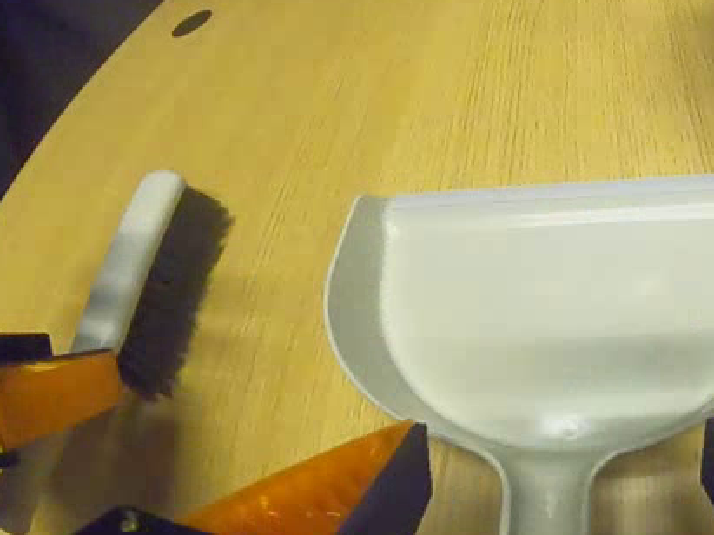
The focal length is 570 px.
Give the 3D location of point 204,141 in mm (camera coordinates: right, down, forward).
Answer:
(-106, -90, 364)

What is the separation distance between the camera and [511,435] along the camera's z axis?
0.604 feet

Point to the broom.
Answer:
[145,289]

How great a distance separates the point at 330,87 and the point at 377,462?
0.276 meters

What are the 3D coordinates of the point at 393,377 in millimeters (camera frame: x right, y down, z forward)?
(12, 46, 210)

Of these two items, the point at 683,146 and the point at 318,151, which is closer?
the point at 683,146

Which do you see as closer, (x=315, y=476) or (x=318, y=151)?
(x=315, y=476)

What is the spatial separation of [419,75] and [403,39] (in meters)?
0.051

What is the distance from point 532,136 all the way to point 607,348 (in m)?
0.125

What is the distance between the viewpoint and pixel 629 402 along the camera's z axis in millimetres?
174

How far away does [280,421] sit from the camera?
229 millimetres

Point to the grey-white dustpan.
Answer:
(563, 322)

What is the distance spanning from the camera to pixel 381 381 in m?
0.205

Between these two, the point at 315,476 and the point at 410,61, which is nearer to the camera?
the point at 315,476

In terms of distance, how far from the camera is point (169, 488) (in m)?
0.234

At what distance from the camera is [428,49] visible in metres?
0.327

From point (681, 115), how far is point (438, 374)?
17.6cm

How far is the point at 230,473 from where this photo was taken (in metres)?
0.226

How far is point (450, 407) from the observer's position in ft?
0.656
